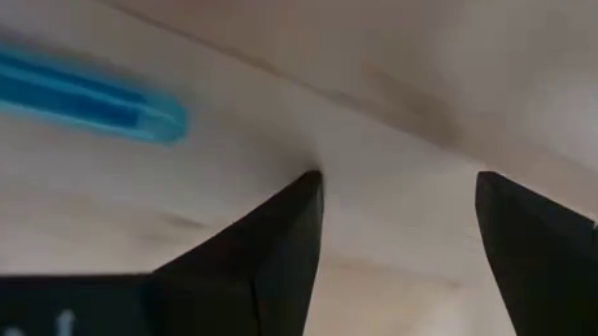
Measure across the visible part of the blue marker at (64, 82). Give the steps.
Real size ≈ 1.1 cm
Endpoints: (57, 121), (69, 60)
Size in pixels = √((69 - 57)² + (121 - 60)²) = 62 px
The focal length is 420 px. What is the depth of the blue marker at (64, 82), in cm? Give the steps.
Distance from the camera = focal length · real size / size in pixels = 420 · 1.1 / 62 = 7.5 cm
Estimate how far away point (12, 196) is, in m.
0.09
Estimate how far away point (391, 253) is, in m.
0.13
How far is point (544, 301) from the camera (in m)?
0.07
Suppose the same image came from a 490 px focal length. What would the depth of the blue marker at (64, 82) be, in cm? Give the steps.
Distance from the camera = focal length · real size / size in pixels = 490 · 1.1 / 62 = 8.7 cm
